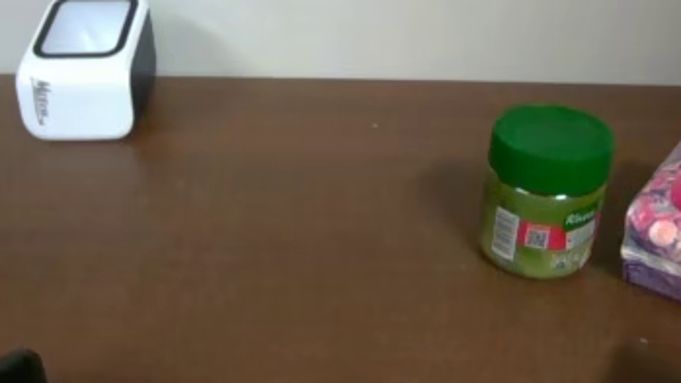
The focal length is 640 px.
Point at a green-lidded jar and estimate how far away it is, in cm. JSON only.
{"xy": [551, 149], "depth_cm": 33.2}
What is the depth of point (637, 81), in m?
0.621
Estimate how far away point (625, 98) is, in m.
0.589
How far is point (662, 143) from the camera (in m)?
0.513
